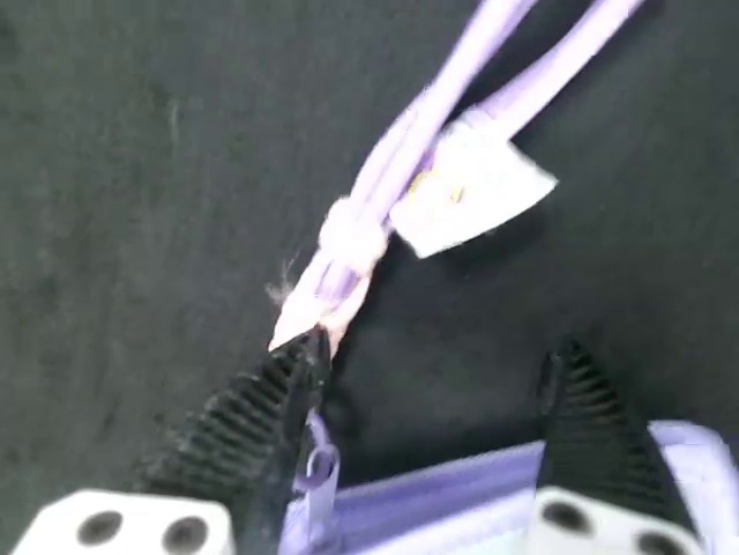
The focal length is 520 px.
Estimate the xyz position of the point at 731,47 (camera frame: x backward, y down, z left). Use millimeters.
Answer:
(-107, -45, -76)

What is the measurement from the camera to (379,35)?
4.27 inches

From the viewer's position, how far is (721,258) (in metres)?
0.121

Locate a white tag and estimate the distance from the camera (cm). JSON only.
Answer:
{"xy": [473, 185], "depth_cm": 11.4}

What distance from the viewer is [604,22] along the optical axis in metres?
0.104

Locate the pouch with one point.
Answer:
(462, 503)

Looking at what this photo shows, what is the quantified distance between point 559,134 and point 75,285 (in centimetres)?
12.0

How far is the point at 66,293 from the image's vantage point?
5.18 inches

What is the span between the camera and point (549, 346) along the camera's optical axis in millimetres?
130

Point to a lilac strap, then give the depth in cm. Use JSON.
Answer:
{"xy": [462, 68], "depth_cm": 10.4}

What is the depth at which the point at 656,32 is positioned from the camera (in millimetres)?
106

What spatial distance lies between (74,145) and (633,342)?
140 mm

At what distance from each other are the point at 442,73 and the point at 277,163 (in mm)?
40

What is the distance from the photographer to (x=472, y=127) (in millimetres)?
111

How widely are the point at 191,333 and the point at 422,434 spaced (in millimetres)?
66

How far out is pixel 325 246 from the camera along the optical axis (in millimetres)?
123

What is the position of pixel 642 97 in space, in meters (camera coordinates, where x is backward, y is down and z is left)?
(-0.111, -0.036, -0.059)
